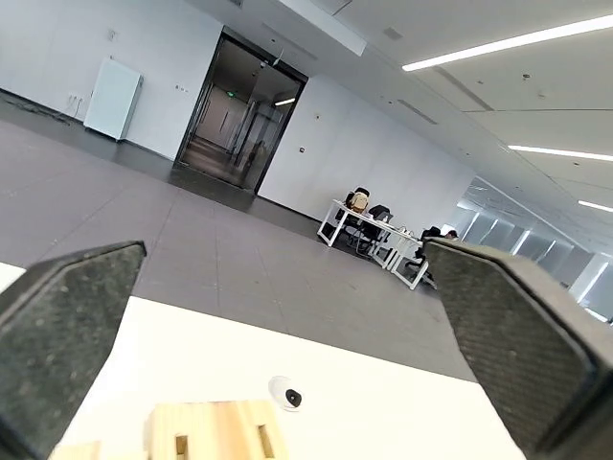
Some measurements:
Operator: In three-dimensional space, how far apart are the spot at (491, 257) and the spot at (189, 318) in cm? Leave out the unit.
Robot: 48.0
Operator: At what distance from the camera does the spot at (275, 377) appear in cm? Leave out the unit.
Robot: 44.3
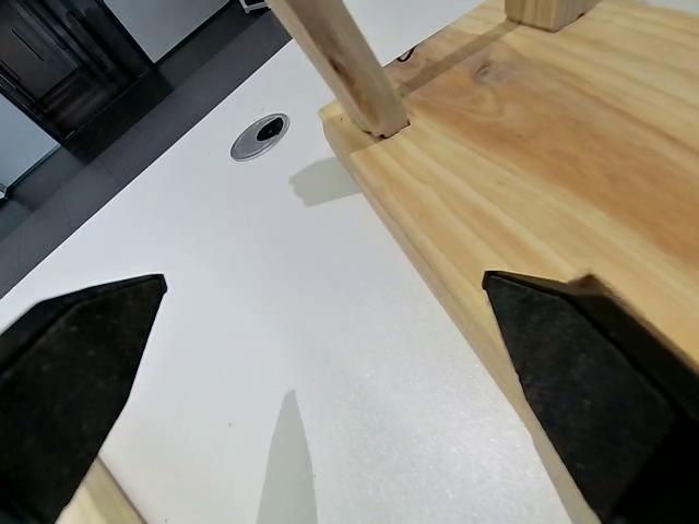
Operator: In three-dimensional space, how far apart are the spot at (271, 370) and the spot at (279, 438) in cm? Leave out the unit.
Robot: 3.2
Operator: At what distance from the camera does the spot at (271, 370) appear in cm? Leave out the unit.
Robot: 16.0
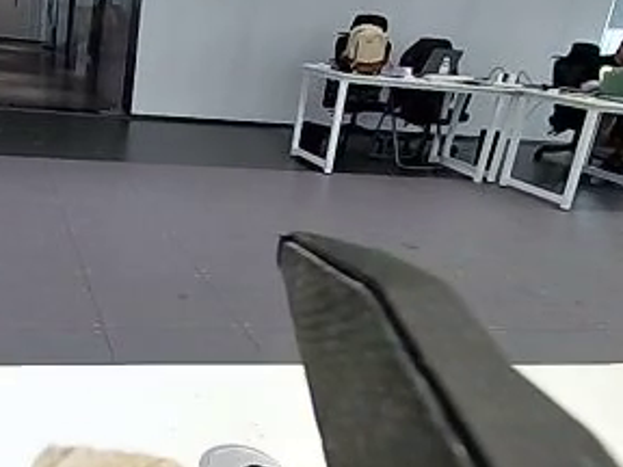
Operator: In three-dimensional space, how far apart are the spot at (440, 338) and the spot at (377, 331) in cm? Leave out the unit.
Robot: 0.6
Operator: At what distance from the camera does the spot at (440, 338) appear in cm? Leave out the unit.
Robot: 6.9
